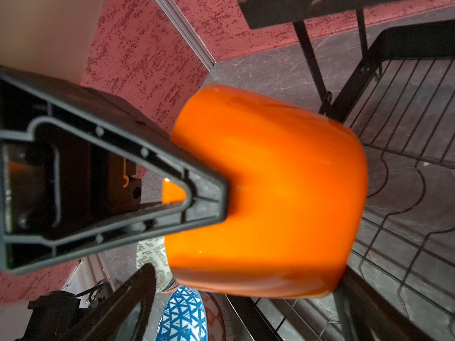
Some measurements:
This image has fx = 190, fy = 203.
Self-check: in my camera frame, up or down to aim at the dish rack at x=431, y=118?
Up.
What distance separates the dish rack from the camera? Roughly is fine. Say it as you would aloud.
Ten inches.
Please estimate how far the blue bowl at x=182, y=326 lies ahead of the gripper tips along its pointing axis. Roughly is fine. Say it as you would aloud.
Three inches.
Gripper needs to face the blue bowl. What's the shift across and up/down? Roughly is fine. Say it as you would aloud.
Left three inches, then down nine inches.
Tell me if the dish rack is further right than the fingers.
Yes.
